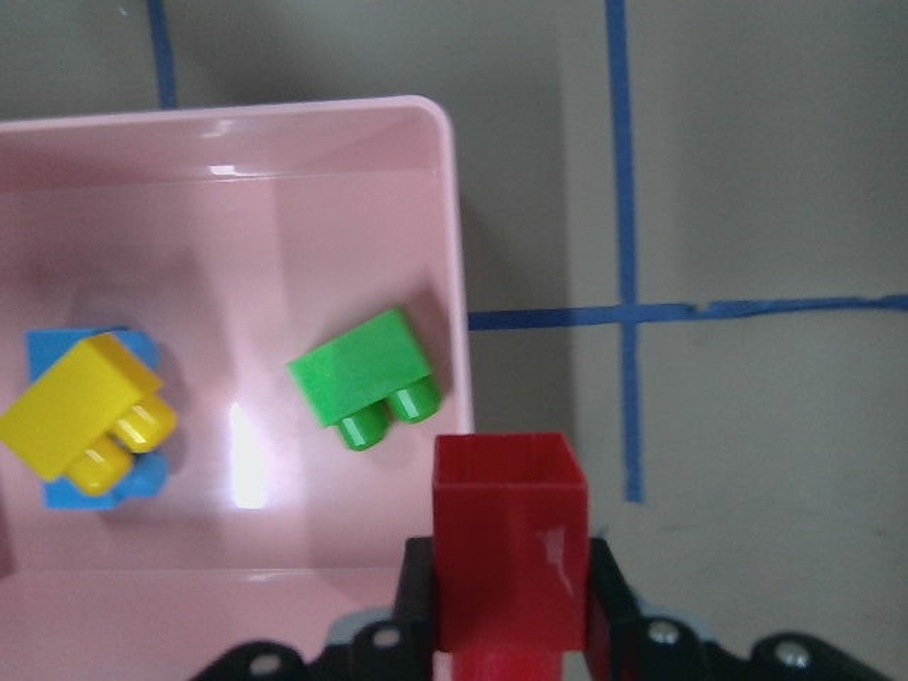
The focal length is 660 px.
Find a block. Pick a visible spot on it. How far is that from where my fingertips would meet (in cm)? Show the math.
Where the fingertips would meet: pixel (505, 578), depth ≈ 16.0 cm
Block: pixel (373, 369), depth ≈ 32.4 cm
Ahead = object depth − fingertip depth = 32.4 − 16.0 = 16.4 cm
Right of the fingertips ≈ -5.3 cm
Down from the fingertips ≈ -4.3 cm
Total distance = √(ahead² + right² + down²) = √(16.4² + (-5.3)² + (-4.3)²) = 17.8 cm
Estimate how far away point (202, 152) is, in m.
0.302
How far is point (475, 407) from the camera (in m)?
0.359
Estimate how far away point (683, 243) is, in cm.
34.2
